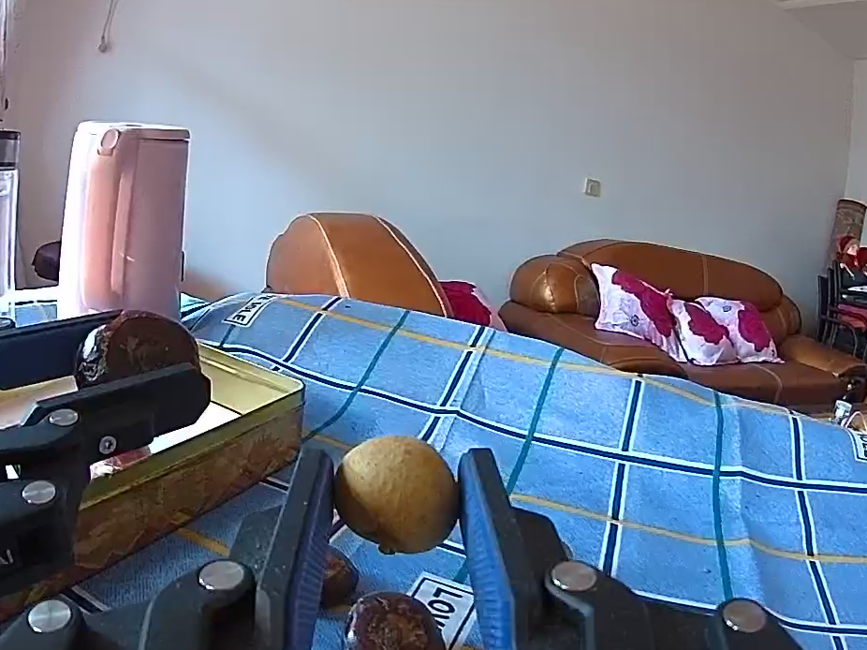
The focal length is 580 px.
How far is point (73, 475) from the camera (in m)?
0.109
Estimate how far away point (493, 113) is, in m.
2.671
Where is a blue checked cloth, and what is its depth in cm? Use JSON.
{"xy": [745, 498], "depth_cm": 35.6}
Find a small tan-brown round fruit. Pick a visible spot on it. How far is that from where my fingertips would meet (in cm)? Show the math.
Where the fingertips would meet: pixel (395, 475), depth ≈ 12.9 cm
Small tan-brown round fruit: pixel (396, 494), depth ≈ 11.0 cm
Forward = object depth − fingertip depth = 11.0 − 12.9 = -1.9 cm
Right of the fingertips ≈ 0.0 cm
Down from the fingertips ≈ -0.2 cm
Distance = √(forward² + right² + down²) = √((-1.9)² + 0.0² + (-0.2)²) = 1.9 cm
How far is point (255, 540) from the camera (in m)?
0.090
